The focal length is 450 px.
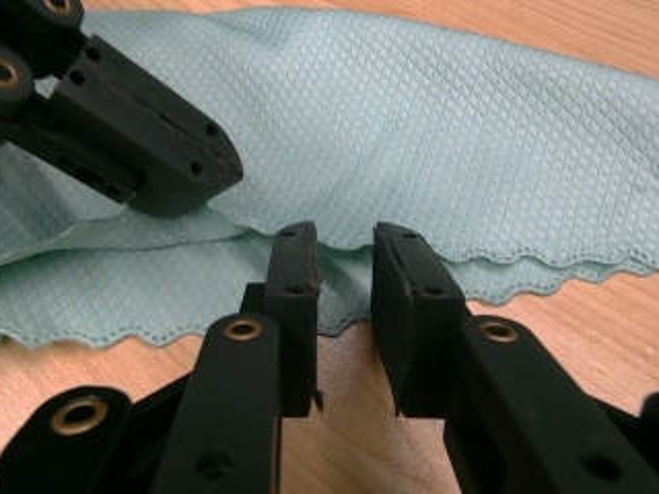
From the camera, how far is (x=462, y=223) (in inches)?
4.60

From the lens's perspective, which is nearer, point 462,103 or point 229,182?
point 229,182

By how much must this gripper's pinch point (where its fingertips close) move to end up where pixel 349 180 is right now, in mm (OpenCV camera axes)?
(2, -24, 6)

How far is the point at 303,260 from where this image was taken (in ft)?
0.26

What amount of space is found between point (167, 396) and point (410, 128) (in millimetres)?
98

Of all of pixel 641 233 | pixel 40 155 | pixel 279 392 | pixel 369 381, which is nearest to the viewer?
pixel 279 392

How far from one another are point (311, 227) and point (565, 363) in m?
0.07

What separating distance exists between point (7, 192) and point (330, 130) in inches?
3.53

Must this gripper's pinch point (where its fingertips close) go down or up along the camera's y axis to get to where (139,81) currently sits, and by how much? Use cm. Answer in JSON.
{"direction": "up", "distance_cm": 3.9}

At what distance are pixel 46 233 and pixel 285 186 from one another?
6.2cm

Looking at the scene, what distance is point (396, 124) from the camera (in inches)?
5.14

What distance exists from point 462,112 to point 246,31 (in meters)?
0.07

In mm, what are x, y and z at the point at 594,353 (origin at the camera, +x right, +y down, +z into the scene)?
(63, 25, 110)

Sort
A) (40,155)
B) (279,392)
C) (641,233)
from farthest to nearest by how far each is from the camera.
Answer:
1. (641,233)
2. (40,155)
3. (279,392)

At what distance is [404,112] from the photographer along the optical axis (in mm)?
135

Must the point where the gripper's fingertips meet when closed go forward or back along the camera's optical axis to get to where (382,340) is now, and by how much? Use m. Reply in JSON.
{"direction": "back", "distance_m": 0.018}

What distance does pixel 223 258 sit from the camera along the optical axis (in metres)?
0.10

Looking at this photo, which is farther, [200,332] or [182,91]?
[182,91]

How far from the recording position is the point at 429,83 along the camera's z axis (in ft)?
0.45

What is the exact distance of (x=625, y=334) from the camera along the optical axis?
0.11 metres

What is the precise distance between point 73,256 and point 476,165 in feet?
0.36

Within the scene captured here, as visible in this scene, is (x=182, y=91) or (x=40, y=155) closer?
(x=40, y=155)

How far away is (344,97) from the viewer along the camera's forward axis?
0.448 feet

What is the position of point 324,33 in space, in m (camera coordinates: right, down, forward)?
(-0.002, -0.068, 0.142)

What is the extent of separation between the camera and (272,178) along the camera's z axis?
11.8cm

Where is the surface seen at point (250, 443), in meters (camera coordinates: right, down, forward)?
(-0.008, 0.021, 0.047)

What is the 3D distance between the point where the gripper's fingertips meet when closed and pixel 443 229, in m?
0.03
